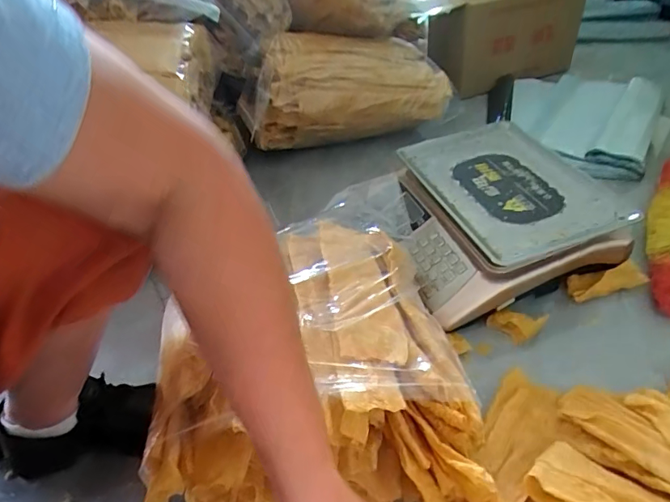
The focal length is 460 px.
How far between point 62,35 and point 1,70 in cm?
3.6

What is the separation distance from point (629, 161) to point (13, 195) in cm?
100.8

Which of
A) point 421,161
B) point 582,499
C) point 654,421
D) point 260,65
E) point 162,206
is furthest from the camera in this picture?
point 260,65

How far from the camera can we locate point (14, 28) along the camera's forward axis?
0.20m

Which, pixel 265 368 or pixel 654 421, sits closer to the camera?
pixel 265 368

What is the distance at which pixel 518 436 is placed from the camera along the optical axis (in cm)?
54.9

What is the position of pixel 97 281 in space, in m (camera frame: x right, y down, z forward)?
(-0.178, 0.023, 0.346)

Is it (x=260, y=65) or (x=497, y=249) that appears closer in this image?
(x=497, y=249)

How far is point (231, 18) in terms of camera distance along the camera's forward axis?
3.228 feet

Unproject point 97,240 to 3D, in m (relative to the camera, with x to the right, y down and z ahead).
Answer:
(-0.170, -0.007, 0.329)

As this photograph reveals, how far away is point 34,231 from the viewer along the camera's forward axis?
313mm

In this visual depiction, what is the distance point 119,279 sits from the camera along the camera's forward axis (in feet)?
1.14

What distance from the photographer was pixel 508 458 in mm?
523

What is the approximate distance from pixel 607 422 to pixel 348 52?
844 millimetres

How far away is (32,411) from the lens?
0.51 m

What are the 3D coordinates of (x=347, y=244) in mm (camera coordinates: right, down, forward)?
(18, -9, 648)

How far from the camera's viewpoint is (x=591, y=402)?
534 millimetres

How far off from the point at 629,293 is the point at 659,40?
1.06 metres

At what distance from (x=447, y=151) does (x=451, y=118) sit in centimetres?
20.7

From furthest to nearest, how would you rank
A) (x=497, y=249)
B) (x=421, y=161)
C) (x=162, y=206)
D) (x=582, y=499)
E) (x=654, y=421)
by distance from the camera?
(x=421, y=161) → (x=497, y=249) → (x=654, y=421) → (x=582, y=499) → (x=162, y=206)

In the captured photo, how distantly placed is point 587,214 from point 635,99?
473 millimetres

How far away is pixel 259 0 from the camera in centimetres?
98.3

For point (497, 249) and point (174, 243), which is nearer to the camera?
point (174, 243)
